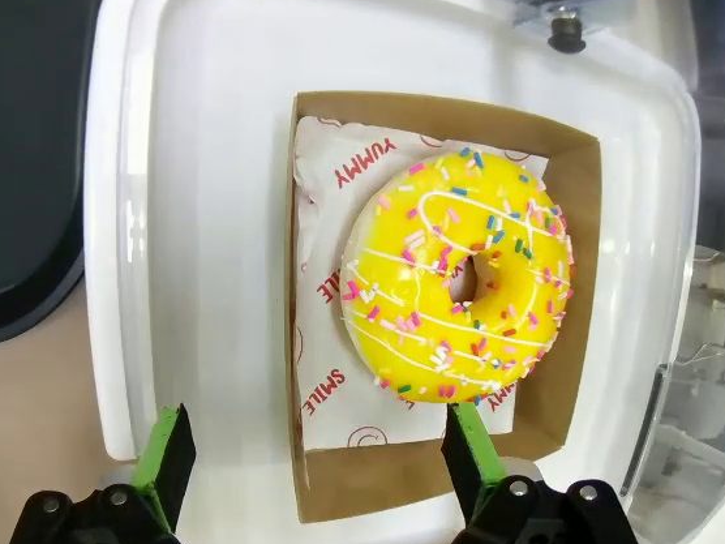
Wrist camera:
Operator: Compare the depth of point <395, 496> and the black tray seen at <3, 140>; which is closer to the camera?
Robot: black tray seen at <3, 140>
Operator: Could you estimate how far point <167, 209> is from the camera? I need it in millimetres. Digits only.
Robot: 140
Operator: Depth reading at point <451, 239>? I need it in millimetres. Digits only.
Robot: 151
